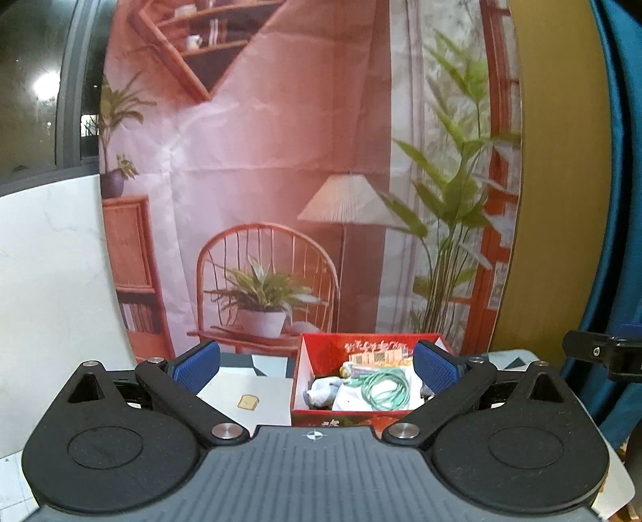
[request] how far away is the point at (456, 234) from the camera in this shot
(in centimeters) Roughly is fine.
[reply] ~70cm.
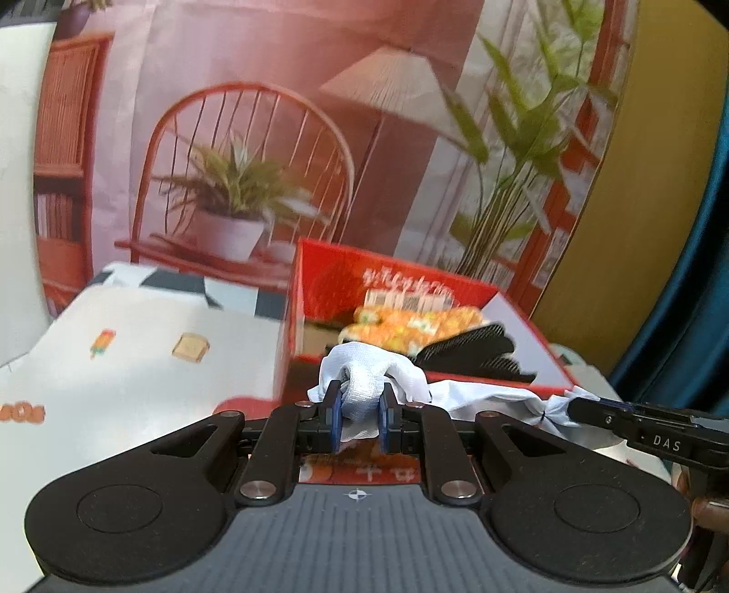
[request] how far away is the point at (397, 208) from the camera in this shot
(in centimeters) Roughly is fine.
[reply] ~59cm.
